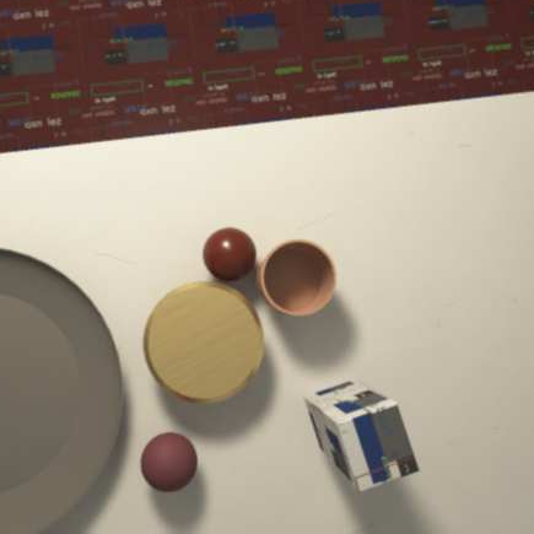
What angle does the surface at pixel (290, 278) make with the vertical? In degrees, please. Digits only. 90
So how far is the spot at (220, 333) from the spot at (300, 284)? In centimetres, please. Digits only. 7.8
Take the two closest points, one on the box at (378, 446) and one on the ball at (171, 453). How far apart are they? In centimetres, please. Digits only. 8.7
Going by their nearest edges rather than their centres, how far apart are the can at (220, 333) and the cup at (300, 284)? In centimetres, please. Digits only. 1.0
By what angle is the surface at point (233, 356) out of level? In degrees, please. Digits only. 0
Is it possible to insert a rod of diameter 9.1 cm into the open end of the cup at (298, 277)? No
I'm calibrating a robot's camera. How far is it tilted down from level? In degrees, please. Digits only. 82
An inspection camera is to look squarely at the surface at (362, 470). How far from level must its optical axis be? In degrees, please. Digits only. 90
